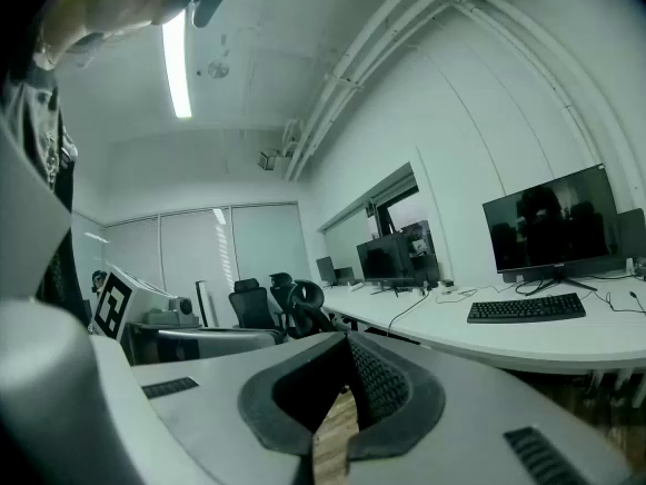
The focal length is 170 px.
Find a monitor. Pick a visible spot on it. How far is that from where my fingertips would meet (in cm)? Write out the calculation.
Where the fingertips would meet: pixel (335, 329), depth ≈ 10.7 cm
Monitor: pixel (384, 258), depth ≈ 135.9 cm
Ahead = object depth − fingertip depth = 135.9 − 10.7 = 125.2 cm
Right of the fingertips ≈ 31.6 cm
Down from the fingertips ≈ 1.6 cm
Distance = √(ahead² + right² + down²) = √(125.2² + 31.6² + 1.6²) = 129.1 cm
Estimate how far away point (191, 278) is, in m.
2.058
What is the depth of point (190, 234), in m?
2.122
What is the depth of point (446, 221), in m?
1.110
